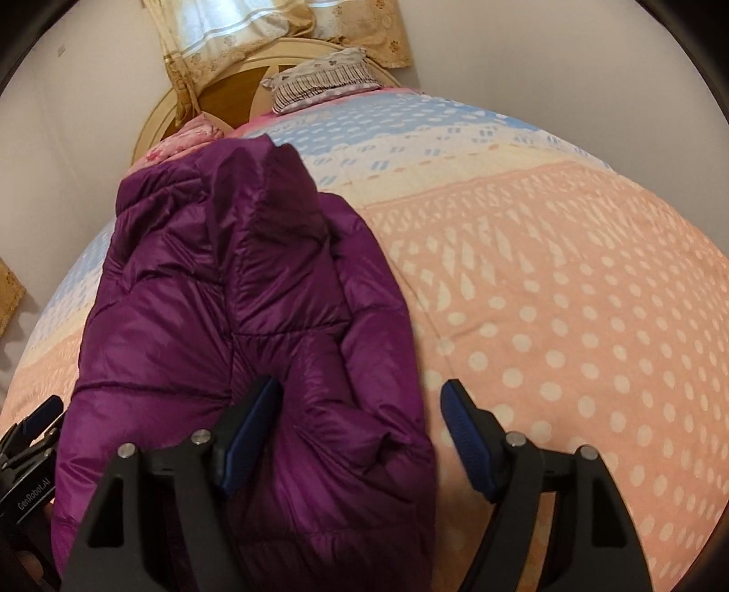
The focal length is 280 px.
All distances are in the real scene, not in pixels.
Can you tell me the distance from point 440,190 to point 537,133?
0.34 m

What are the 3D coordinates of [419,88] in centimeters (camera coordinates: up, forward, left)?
(135.2, 127.1, -38.9)

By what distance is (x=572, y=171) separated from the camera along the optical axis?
20.6 centimetres

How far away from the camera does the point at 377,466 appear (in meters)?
0.08

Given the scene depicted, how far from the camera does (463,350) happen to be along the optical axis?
0.387 ft

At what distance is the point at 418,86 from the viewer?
1.26m

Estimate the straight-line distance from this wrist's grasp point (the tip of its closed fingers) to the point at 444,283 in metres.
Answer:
0.07

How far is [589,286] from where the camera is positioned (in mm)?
119

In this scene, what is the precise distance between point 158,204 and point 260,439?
4.92 inches

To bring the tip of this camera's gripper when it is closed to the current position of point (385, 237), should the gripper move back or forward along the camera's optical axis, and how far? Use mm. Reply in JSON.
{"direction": "forward", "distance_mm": 63}

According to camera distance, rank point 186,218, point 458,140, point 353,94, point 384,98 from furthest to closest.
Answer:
1. point 353,94
2. point 384,98
3. point 458,140
4. point 186,218

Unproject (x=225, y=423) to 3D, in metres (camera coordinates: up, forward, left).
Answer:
(-0.035, 0.076, 0.040)

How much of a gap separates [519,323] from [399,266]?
0.261 feet

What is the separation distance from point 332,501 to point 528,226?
201 millimetres

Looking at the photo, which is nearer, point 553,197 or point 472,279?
point 472,279

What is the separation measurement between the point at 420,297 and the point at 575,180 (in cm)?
23.0

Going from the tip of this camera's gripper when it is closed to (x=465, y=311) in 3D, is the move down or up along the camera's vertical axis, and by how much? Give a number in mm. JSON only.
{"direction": "up", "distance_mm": 36}

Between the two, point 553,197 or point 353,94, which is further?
point 353,94

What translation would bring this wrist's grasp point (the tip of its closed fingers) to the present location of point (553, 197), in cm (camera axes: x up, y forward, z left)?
(13.5, 5.5, -17.1)

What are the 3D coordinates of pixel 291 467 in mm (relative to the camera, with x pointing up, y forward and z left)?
(-56, 86, 22)

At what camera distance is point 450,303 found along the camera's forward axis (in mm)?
138

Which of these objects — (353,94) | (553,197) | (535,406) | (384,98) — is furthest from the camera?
(353,94)

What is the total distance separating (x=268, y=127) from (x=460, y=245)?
1.00 m

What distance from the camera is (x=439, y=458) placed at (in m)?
0.09

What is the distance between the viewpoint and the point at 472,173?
9.43 inches

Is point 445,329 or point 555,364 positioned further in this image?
point 445,329

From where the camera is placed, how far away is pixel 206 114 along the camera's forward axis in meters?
1.15
